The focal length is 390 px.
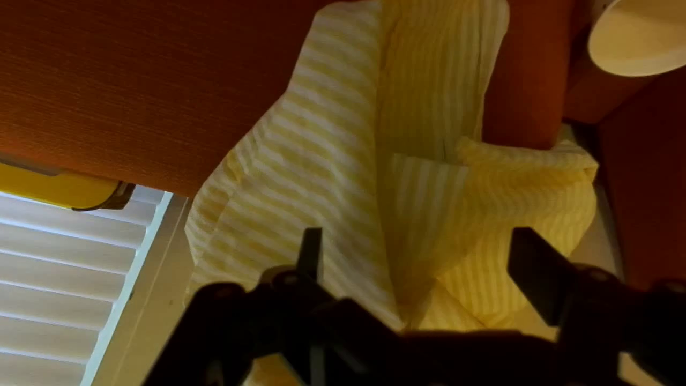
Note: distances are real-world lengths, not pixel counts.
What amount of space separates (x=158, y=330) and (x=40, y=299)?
89mm

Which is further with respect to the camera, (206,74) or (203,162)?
(203,162)

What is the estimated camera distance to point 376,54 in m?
0.188

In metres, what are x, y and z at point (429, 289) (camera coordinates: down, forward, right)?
(0.047, 0.200, 0.043)

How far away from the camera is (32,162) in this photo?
27.1 centimetres

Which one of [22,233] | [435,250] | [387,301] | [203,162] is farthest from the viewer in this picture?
[22,233]

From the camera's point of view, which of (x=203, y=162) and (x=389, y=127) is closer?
(x=389, y=127)

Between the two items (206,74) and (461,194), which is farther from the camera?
(206,74)

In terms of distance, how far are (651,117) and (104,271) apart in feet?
1.784

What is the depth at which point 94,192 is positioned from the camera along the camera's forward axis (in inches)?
11.38

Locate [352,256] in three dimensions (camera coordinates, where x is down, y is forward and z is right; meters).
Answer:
(0.028, 0.180, 0.004)

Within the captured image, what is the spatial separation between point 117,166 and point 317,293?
0.212 m

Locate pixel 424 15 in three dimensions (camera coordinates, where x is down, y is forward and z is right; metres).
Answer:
(-0.095, 0.208, 0.042)

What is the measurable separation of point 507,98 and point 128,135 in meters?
0.244

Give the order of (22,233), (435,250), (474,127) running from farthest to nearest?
(22,233) > (474,127) > (435,250)

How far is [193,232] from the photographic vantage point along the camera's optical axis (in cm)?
25.0

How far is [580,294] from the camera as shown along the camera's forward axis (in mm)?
103

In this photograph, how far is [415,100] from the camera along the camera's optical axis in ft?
0.717

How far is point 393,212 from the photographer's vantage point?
0.202 m

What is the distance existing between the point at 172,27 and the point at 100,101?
62 millimetres

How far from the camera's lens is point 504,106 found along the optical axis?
260mm

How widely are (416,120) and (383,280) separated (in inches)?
3.73

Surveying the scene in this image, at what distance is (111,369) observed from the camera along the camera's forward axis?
0.842ft
